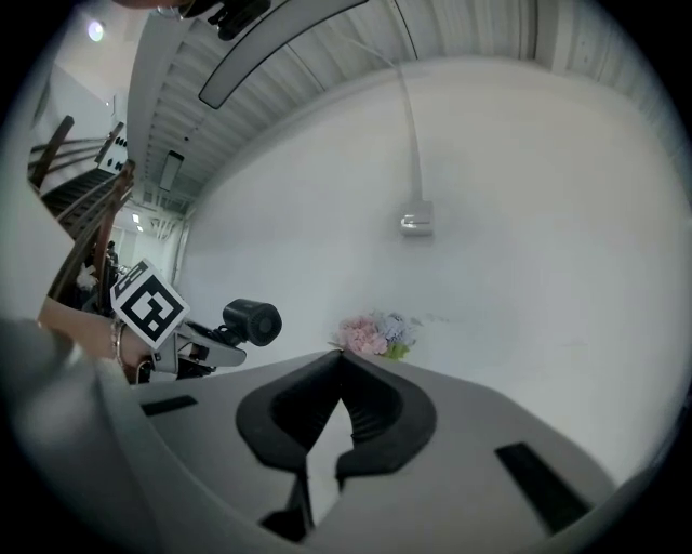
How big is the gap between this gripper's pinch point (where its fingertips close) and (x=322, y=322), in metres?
0.463

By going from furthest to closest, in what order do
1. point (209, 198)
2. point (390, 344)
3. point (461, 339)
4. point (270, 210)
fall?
point (209, 198), point (270, 210), point (461, 339), point (390, 344)

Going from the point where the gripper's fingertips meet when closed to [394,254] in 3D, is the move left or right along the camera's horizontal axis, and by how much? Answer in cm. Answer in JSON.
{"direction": "right", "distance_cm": 15.1}

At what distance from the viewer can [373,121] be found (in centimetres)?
59.2

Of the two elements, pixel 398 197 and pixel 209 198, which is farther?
pixel 209 198

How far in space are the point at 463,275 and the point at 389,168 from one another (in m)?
0.436

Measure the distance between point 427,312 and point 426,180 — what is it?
407 millimetres

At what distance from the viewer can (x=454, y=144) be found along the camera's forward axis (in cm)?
41.4

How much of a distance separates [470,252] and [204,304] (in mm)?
1764

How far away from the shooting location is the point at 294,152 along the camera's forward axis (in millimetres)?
834

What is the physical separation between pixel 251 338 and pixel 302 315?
1.231 feet

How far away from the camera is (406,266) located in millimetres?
447

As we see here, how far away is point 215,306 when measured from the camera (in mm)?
1012

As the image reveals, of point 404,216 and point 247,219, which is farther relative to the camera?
point 247,219

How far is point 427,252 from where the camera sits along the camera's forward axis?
1.391 feet

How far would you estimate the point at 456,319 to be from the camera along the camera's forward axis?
362 mm

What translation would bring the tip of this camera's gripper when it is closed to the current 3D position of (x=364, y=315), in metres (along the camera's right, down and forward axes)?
(0.066, 0.075, 0.375)

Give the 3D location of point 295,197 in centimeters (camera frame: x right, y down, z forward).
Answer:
(-24.0, -36.7, 73.3)

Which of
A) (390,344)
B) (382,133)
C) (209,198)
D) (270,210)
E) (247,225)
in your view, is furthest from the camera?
(209,198)

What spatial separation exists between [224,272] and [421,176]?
126.5 cm

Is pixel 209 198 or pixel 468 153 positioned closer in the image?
pixel 468 153

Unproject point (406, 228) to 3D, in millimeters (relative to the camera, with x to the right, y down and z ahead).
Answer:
(166, -121, 423)

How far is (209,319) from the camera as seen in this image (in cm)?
106.2

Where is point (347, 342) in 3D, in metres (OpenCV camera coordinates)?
(0.005, 0.151, 0.339)

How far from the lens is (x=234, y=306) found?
0.265 m

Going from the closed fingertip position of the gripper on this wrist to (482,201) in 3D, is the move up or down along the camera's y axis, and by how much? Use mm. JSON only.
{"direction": "up", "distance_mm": 257}

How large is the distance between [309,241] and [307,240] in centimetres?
1.3
